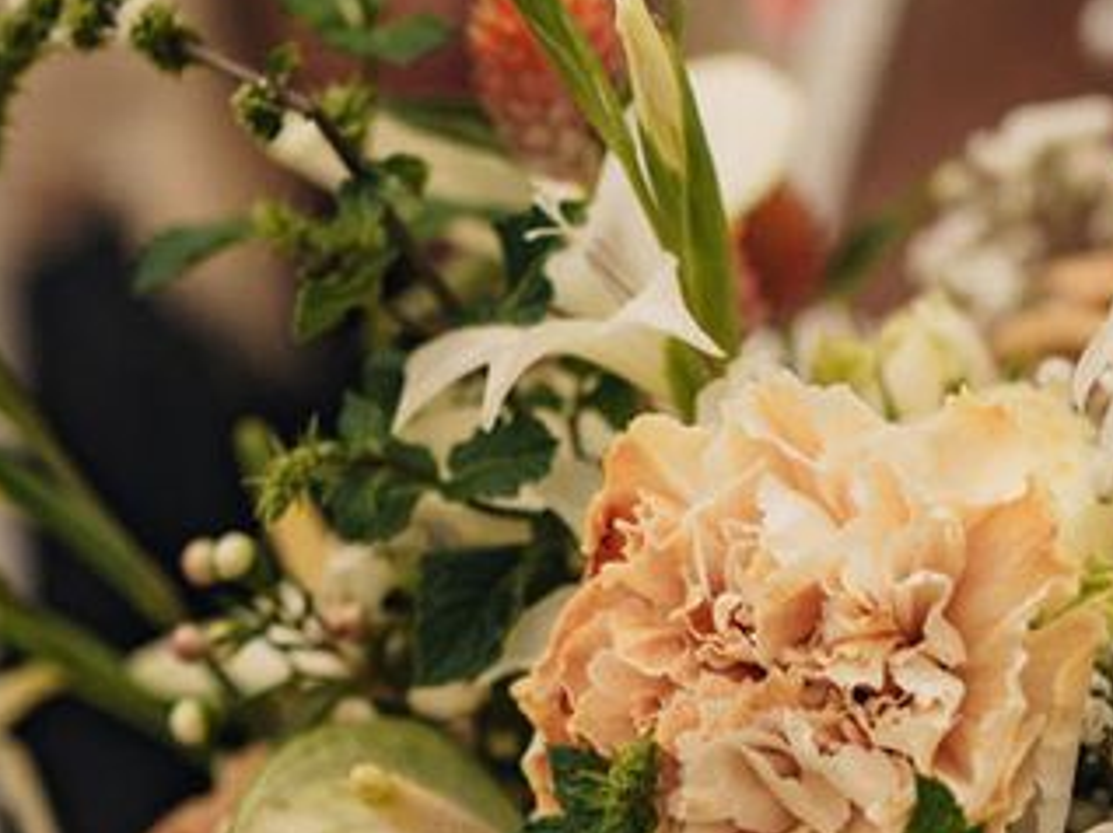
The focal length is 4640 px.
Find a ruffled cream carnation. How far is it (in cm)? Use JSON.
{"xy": [834, 624], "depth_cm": 54.5}
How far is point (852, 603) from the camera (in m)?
0.54
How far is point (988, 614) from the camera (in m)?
0.55
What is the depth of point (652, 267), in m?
0.58
